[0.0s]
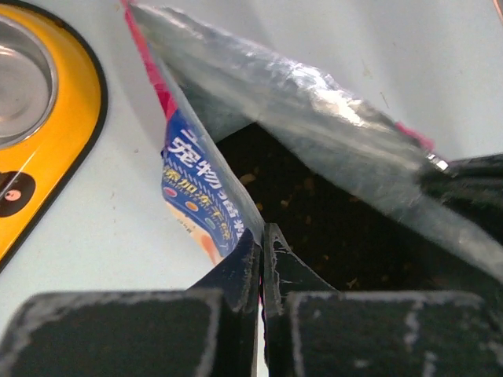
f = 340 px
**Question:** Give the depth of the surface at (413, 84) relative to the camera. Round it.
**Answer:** About 19 inches from the camera.

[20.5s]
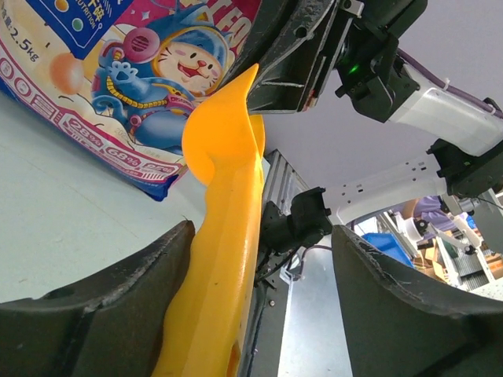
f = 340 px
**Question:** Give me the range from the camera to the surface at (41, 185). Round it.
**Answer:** The depth is 15 inches.

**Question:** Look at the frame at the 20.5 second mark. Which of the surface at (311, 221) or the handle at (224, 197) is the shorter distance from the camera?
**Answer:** The handle at (224, 197) is the nearer one.

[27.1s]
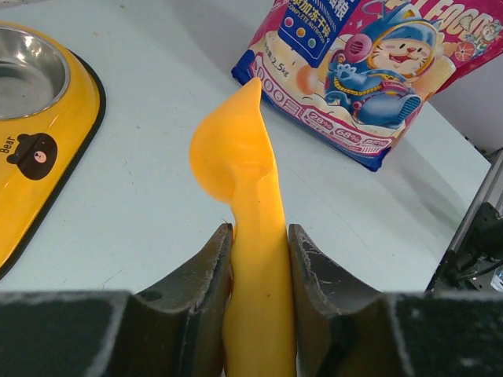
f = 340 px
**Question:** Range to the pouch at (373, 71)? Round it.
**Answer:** The depth is 16 inches.

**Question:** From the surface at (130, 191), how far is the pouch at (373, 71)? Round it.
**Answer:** Just about 13 inches.

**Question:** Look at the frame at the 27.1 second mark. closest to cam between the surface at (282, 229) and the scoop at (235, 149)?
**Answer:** The surface at (282, 229), by the look of it.

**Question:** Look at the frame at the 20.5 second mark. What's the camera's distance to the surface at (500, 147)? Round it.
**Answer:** Depth: 17 inches.

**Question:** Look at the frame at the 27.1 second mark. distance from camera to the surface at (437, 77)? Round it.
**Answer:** 16 inches, roughly.

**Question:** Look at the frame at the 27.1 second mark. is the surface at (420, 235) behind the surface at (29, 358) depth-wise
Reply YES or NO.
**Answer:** YES

